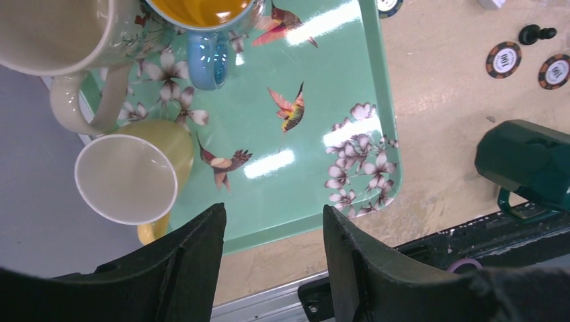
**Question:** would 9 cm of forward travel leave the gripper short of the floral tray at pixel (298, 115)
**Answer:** yes

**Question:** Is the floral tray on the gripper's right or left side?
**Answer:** right

